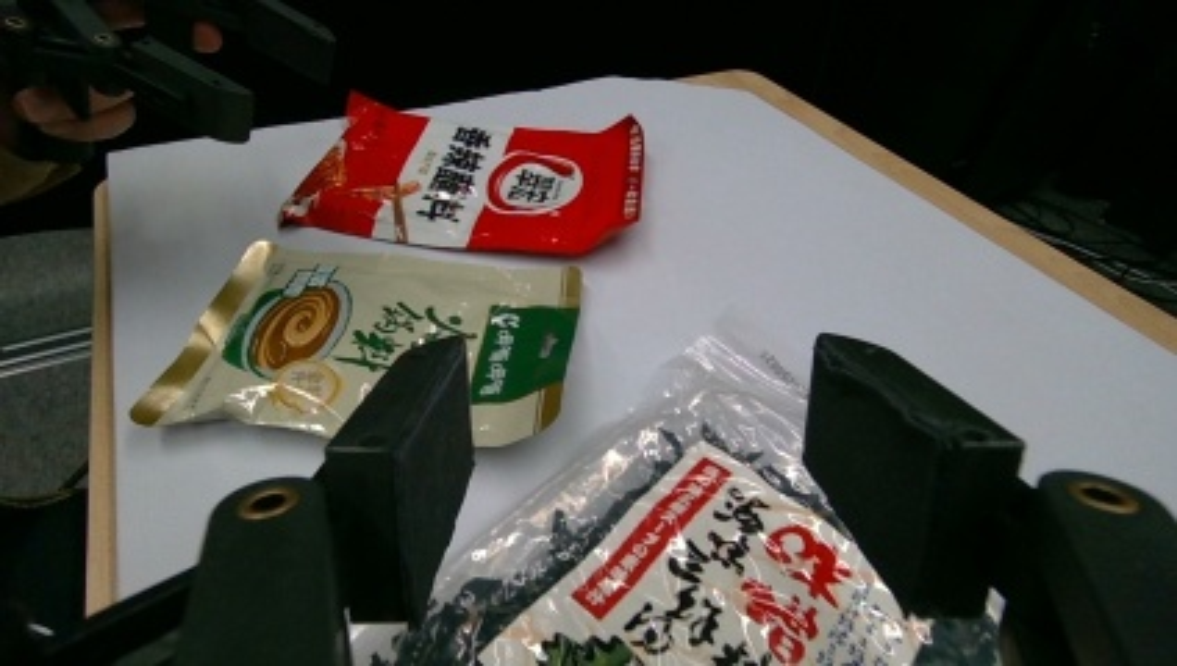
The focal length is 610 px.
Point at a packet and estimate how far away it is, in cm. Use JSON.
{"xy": [426, 181], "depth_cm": 39.2}
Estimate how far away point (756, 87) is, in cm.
61.3
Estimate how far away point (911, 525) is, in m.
0.072
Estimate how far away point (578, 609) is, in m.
0.193
